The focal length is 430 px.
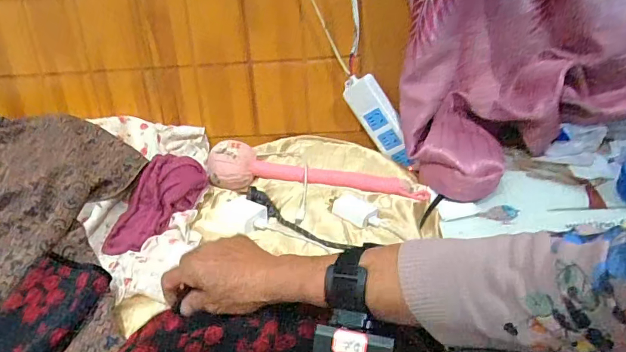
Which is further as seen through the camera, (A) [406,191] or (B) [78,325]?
(A) [406,191]

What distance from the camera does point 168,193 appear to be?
1.999 ft

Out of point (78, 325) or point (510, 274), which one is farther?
point (78, 325)

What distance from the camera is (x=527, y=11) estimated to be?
0.755m

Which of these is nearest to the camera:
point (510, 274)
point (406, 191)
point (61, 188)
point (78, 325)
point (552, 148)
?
point (510, 274)

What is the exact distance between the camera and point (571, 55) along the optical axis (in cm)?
68.3

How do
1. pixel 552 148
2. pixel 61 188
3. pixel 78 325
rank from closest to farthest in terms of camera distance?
1. pixel 78 325
2. pixel 61 188
3. pixel 552 148

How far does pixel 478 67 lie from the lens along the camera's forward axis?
786 mm

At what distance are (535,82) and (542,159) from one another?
134mm

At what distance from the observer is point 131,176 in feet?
2.040

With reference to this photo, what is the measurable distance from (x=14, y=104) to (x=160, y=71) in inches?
11.01

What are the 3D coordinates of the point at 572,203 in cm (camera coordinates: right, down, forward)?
(38.5, 4.1, 63.7)

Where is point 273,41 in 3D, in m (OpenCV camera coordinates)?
(-0.064, -0.221, 0.707)

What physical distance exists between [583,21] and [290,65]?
0.454 m

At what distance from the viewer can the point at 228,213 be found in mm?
615

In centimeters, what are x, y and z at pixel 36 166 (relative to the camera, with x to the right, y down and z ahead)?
(-38.9, -1.4, 60.5)

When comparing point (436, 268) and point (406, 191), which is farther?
point (406, 191)

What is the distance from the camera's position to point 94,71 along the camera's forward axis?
760mm

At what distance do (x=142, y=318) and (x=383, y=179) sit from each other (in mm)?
387

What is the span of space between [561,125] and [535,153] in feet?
0.203

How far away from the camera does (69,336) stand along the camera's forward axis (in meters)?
0.444

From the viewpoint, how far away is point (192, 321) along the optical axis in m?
0.441

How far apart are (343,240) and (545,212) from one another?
0.307m
